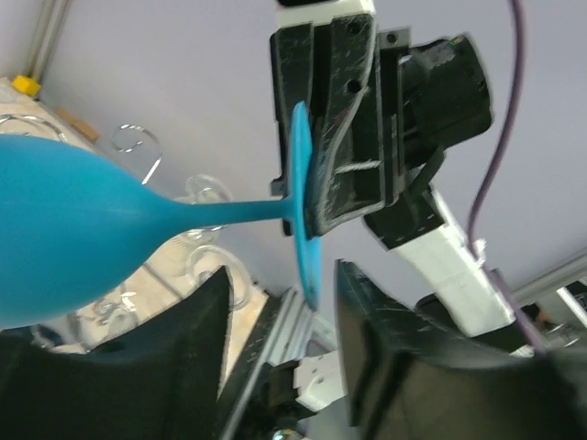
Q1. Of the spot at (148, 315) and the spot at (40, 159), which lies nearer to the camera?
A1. spot at (40, 159)

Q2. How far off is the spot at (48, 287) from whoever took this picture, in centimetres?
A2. 13.3

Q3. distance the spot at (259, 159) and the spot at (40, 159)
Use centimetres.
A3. 68.1

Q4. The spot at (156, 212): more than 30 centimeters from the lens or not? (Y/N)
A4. N

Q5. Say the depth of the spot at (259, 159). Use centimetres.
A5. 80.9

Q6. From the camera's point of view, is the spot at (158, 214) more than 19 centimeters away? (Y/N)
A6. N

